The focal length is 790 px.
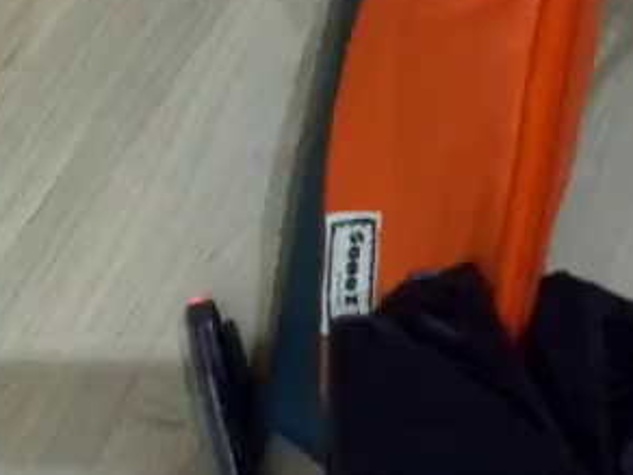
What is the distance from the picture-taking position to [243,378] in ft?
0.862

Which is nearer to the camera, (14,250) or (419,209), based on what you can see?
(419,209)

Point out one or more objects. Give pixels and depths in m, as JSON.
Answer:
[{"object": "dark pen", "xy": [226, 447], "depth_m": 0.251}]

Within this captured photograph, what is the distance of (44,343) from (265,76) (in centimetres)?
12.4

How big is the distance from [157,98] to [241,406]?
0.113 m

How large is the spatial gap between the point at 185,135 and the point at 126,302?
64mm

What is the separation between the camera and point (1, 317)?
25.2 cm

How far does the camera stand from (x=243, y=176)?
28.4 cm

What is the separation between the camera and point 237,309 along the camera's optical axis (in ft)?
0.891

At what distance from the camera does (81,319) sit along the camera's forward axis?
258 mm

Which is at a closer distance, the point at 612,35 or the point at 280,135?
the point at 280,135

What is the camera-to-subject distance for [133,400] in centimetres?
25.6

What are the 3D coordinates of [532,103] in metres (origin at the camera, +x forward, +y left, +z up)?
(0.197, -0.054, 0.034)

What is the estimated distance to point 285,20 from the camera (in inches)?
11.99

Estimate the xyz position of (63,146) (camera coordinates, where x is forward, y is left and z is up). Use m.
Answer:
(0.271, 0.087, 0.031)

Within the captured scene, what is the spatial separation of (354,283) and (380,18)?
0.079 m

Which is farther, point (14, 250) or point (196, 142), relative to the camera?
point (196, 142)

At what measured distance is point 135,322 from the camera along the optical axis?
26.2 centimetres
